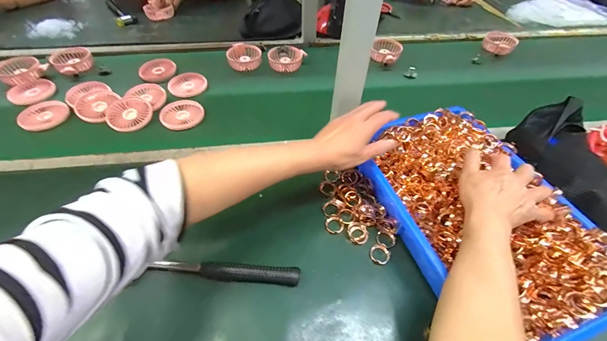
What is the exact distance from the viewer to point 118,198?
25.2cm

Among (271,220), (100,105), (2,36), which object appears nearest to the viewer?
(271,220)

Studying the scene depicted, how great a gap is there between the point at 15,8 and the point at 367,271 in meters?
1.334

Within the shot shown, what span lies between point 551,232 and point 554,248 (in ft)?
0.069

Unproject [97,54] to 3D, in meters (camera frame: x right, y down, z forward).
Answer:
(-0.546, -0.307, 0.728)

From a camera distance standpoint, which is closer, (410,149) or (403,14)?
(410,149)

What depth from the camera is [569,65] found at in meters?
0.774

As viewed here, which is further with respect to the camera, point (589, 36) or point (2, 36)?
point (589, 36)

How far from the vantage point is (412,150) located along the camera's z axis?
459 millimetres

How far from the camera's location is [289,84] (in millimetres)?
705

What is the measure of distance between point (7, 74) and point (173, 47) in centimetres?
36.7

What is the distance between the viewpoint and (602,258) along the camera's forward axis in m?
0.342

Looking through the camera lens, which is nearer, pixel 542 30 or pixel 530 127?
pixel 530 127

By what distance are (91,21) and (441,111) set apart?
1.045 meters

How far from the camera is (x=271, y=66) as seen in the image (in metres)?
0.725

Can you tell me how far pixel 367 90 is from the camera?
664mm

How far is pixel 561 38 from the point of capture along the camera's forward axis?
859mm

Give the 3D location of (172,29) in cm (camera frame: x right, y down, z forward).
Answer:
(-40.9, -44.1, 85.9)

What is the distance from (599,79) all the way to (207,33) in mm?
1161

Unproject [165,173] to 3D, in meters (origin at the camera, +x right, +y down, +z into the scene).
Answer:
(-0.142, 0.003, 0.284)

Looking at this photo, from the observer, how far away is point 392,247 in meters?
0.411

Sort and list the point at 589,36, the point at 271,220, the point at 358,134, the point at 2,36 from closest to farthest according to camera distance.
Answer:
1. the point at 358,134
2. the point at 271,220
3. the point at 2,36
4. the point at 589,36

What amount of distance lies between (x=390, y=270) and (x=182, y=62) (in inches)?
29.20
